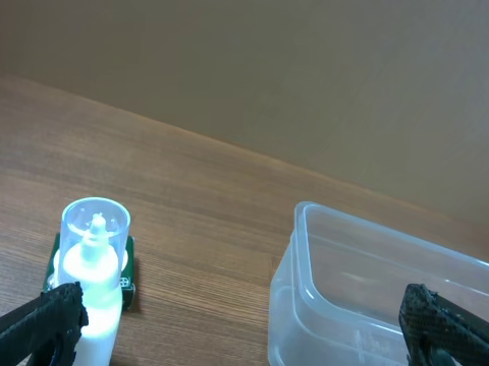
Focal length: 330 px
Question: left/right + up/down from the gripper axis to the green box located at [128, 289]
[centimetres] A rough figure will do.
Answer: left: 9, down: 12

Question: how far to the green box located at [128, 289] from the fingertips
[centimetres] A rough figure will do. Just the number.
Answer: 19

